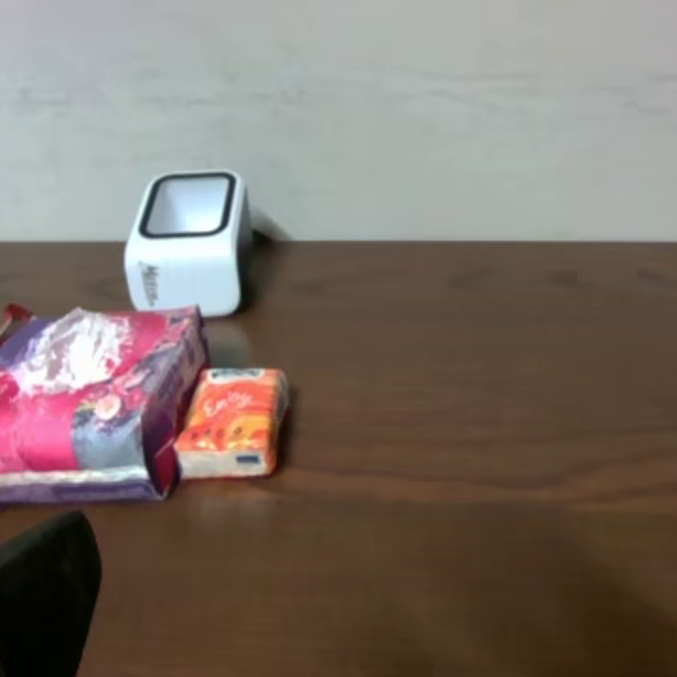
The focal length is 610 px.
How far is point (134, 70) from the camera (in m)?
0.545
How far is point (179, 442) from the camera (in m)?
0.324
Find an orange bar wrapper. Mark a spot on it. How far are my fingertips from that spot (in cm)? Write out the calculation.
Where the fingertips would meet: pixel (389, 560), depth ≈ 9.5 cm
Orange bar wrapper: pixel (239, 403), depth ≈ 34.4 cm
Ahead = object depth - fingertip depth = 34.4 - 9.5 = 24.9 cm
Right of the fingertips ≈ -8.5 cm
Down from the fingertips ≈ 0.3 cm
Distance = √(ahead² + right² + down²) = √(24.9² + (-8.5)² + 0.3²) = 26.3 cm
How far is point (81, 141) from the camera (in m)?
0.585
